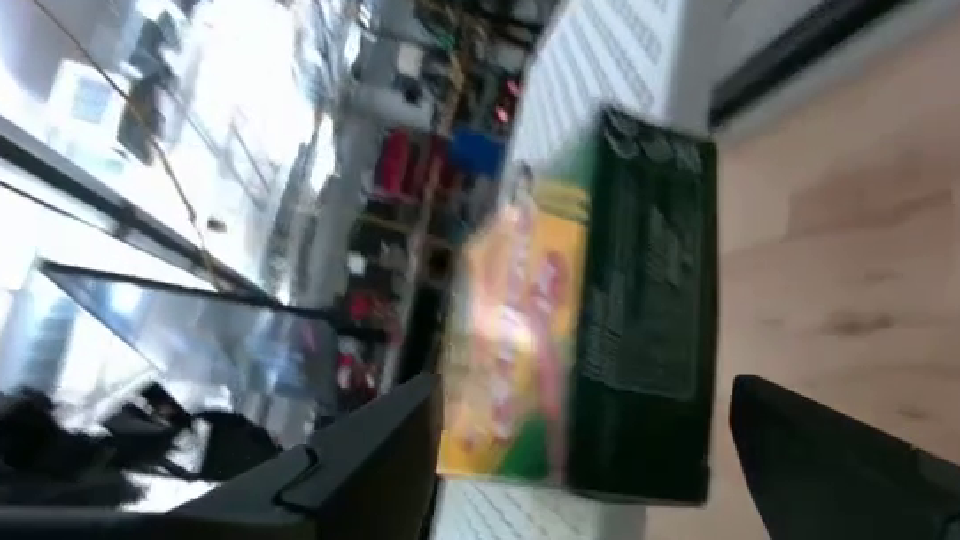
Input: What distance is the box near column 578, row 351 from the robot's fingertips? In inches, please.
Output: ~0.8 inches.
